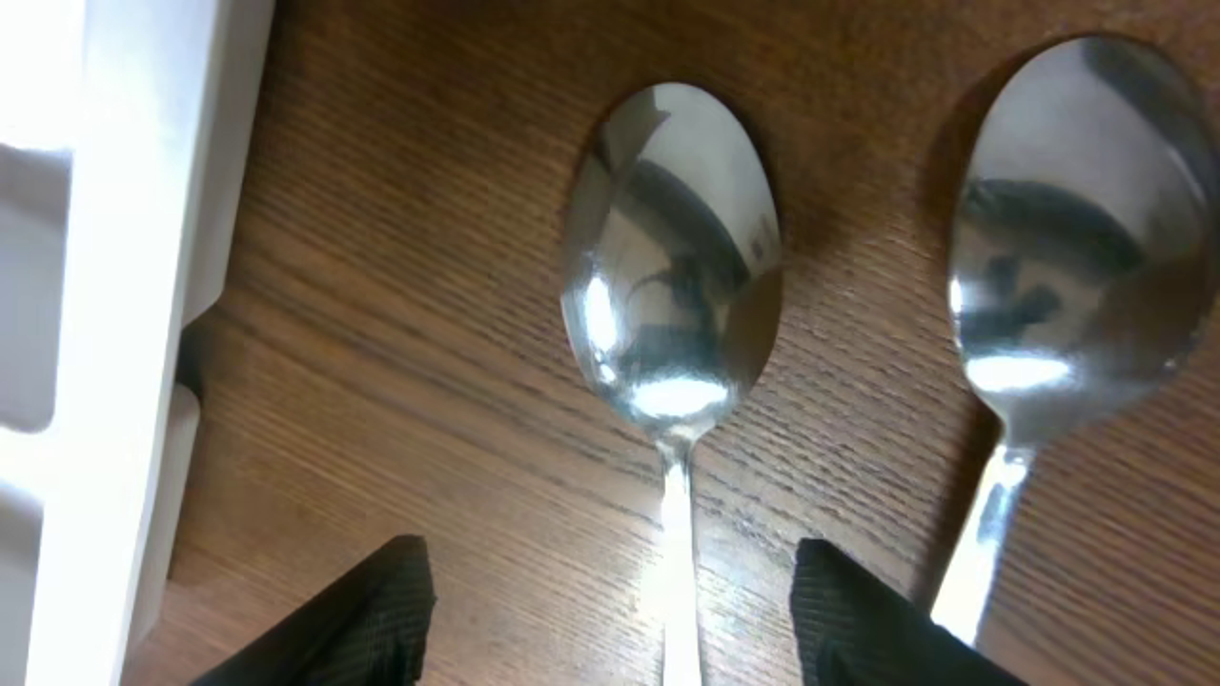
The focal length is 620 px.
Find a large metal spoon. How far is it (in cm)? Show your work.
Position in the image: (1081, 263)
Endpoints: (958, 336), (1190, 347)
Span in the image = √((1190 - 958)² + (347 - 336)²) = 232 px
Real span ≈ 4.1 cm
Distance = focal length · real span / span in the image = 620 · 4.1 / 232 = 11.0 cm
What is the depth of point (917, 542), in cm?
13.9
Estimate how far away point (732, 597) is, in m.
0.15
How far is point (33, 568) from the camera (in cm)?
17.7
